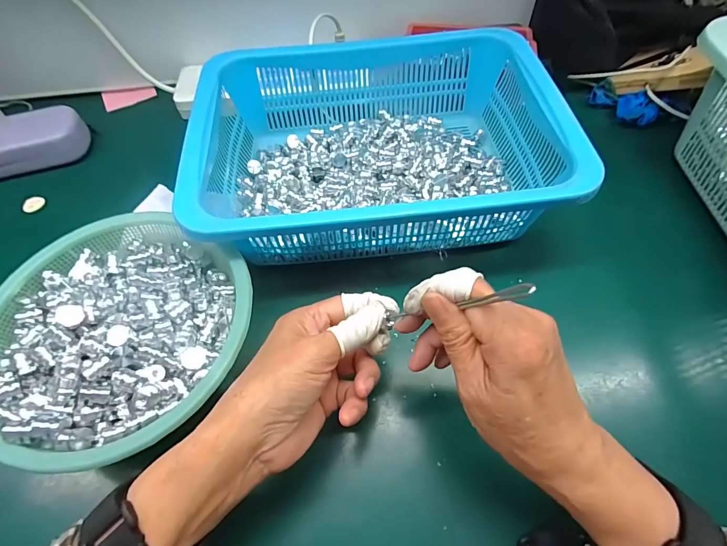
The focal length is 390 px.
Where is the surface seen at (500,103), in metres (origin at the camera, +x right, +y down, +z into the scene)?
(0.145, -0.179, 0.407)

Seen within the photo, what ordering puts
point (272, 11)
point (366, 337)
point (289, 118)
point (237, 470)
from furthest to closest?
1. point (272, 11)
2. point (289, 118)
3. point (366, 337)
4. point (237, 470)

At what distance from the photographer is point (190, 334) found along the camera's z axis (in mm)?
284

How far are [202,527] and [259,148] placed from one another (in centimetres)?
35.3

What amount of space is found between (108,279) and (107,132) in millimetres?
308

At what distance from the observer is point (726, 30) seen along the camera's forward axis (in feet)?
1.06

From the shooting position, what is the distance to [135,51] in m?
0.48

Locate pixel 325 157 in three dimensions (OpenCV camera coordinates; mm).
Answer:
(-40, -120, 402)

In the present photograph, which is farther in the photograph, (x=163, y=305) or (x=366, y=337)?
(x=163, y=305)

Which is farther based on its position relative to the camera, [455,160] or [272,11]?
[272,11]

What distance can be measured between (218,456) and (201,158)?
0.745 feet

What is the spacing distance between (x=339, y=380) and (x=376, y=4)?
0.61 m

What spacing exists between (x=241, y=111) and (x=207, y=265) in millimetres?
185

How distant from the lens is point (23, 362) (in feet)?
0.83

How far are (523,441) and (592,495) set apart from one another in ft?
0.14

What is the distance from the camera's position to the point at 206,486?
189 mm

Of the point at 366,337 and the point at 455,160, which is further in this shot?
the point at 455,160

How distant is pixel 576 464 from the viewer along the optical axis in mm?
183

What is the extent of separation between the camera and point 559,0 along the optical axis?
41.9 centimetres

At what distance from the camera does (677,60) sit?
42.5cm

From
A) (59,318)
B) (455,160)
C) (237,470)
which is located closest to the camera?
(237,470)

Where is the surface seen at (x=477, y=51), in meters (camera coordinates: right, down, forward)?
(0.117, -0.228, 0.397)

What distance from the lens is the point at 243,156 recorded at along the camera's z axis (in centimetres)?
40.3
